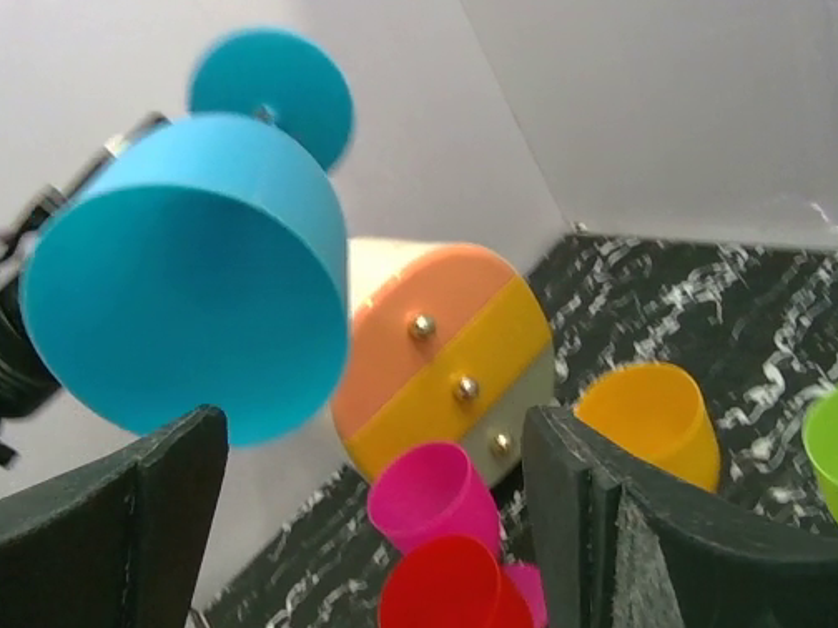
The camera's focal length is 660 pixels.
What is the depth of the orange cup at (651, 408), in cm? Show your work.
Actual size ≈ 8.6 cm
Opposite edges: (596, 380), (716, 442)
Size in the image = √((716 - 596)² + (442 - 380)²) = 135 px
Depth = focal length × actual size / size in the image = 660 × 8.6 / 135 = 42.0 cm
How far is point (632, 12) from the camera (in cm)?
68.0
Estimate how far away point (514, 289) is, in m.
0.595
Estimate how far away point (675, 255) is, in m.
0.795
